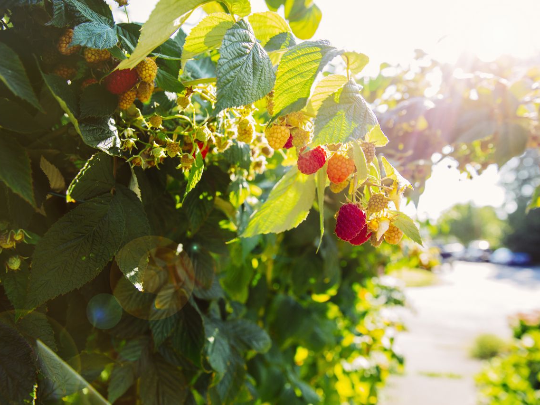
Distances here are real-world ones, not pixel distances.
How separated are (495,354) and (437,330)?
159 cm

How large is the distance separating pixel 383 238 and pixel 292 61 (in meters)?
0.27

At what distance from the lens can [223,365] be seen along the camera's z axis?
2.69 ft

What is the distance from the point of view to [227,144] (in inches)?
25.9

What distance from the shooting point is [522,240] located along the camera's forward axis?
79.1 feet

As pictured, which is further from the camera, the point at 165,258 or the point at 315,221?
the point at 315,221

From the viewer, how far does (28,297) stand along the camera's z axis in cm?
43

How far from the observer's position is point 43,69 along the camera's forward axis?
50 cm

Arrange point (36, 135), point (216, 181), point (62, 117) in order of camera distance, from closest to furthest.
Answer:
point (36, 135)
point (62, 117)
point (216, 181)

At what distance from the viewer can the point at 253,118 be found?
26.2 inches

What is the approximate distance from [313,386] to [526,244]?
26377 millimetres

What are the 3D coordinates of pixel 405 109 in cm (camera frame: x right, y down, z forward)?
(41, -28, 122)

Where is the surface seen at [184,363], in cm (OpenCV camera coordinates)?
(-17, 32, 77)

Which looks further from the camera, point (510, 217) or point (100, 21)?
point (510, 217)

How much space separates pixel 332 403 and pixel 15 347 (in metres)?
1.89

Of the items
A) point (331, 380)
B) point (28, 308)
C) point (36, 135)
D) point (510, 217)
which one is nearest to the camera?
point (28, 308)

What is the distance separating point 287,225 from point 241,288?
719 mm

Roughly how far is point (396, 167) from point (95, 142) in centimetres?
84

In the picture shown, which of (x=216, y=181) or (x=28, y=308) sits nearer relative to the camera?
(x=28, y=308)

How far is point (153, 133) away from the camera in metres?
0.56

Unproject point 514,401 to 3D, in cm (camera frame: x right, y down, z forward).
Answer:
(219, 179, 362)

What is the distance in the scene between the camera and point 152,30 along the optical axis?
42 centimetres

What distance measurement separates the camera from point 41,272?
1.43ft
